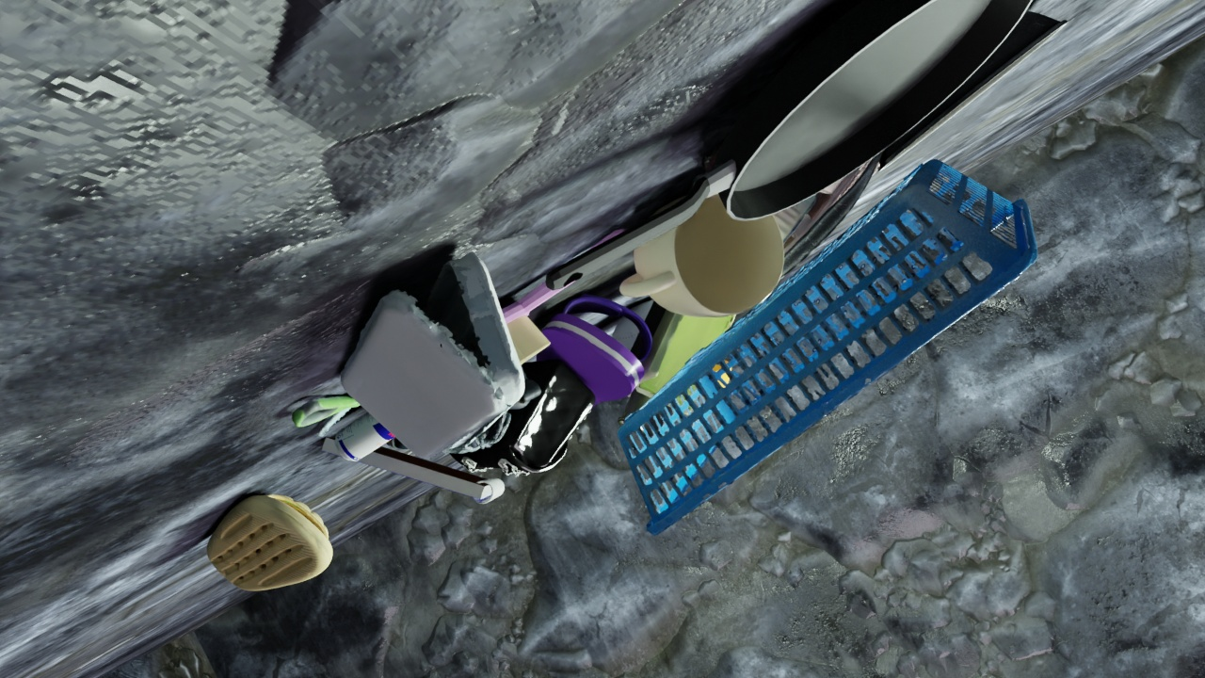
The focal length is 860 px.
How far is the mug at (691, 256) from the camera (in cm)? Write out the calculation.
Edge pixels: (633, 256), (784, 256)
Actual size across the view ≈ 11.8 cm
Size in pixels = 784 − 633 = 151 px
Depth = focal length × actual size ÷ size in pixels = 860 × 11.8 ÷ 151 = 67.2 cm
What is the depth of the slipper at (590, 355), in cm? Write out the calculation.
Edge pixels: (565, 303), (641, 381)
Actual size across the view ≈ 11.6 cm
Size in pixels = √((641 − 565)² + (381 − 303)²) = 109 px
Depth = focal length × actual size ÷ size in pixels = 860 × 11.6 ÷ 109 = 91.5 cm
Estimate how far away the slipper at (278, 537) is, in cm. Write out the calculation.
Edge pixels: (206, 547), (332, 547)
Actual size across the view ≈ 14.3 cm
Size in pixels = 332 − 206 = 126 px
Depth = focal length × actual size ÷ size in pixels = 860 × 14.3 ÷ 126 = 97.6 cm
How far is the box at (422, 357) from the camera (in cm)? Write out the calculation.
Edge pixels: (344, 391), (502, 308)
Actual size across the view ≈ 11.6 cm
Size in pixels = √((502 − 344)² + (391 − 308)²) = 178 px
Depth = focal length × actual size ÷ size in pixels = 860 × 11.6 ÷ 178 = 56.0 cm
